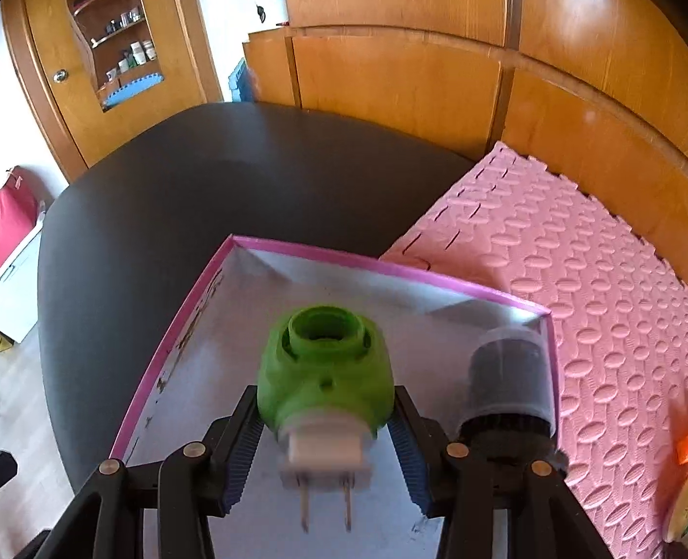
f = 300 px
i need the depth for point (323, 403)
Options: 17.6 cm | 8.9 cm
8.9 cm
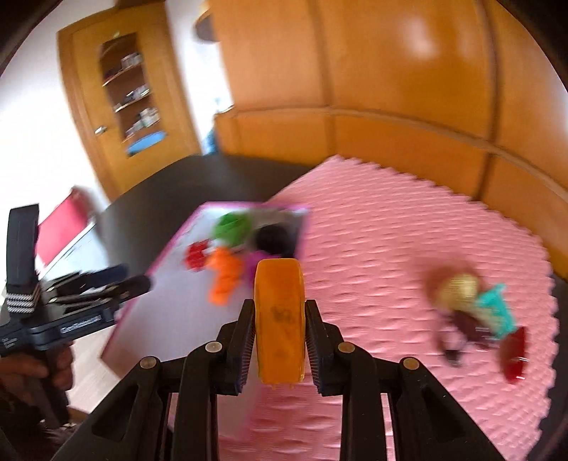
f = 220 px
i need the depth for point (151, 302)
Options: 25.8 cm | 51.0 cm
25.8 cm
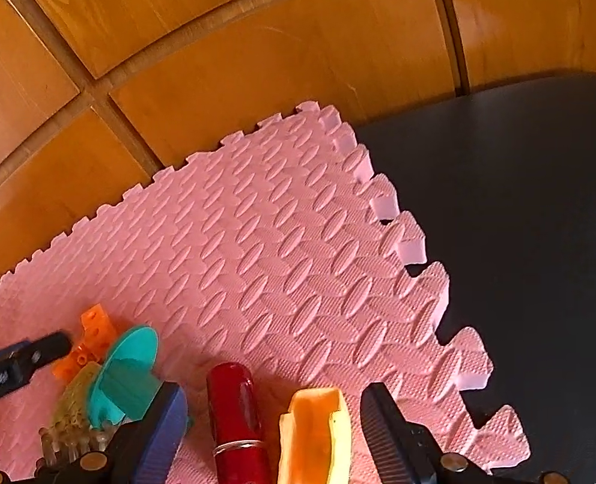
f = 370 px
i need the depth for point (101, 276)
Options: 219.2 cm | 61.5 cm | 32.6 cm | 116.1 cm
32.6 cm
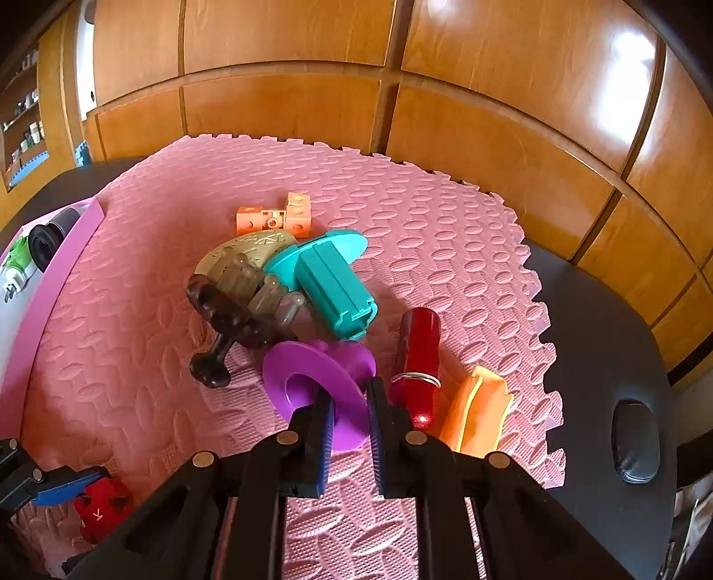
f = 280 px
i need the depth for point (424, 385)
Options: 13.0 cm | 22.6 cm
13.0 cm
